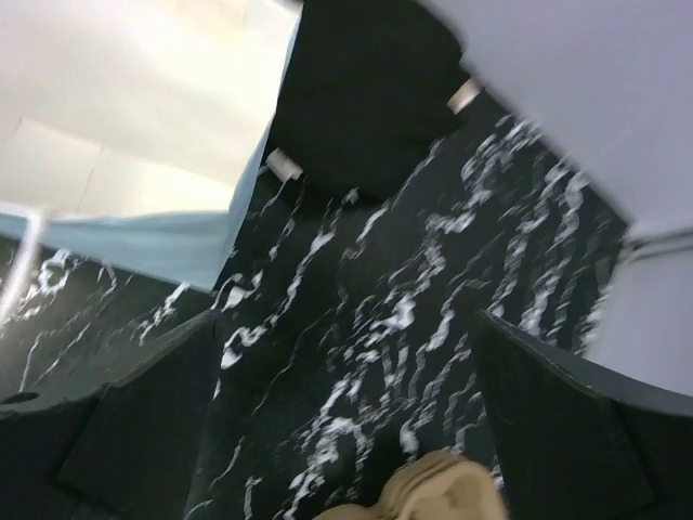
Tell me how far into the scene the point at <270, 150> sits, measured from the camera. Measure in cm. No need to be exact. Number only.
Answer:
45
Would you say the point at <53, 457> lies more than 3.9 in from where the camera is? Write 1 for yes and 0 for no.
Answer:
0
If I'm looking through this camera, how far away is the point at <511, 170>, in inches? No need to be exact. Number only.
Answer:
23
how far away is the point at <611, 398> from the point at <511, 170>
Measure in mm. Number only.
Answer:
566
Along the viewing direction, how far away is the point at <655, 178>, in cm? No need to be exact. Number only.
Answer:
58
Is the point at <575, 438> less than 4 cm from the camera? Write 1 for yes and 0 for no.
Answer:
0
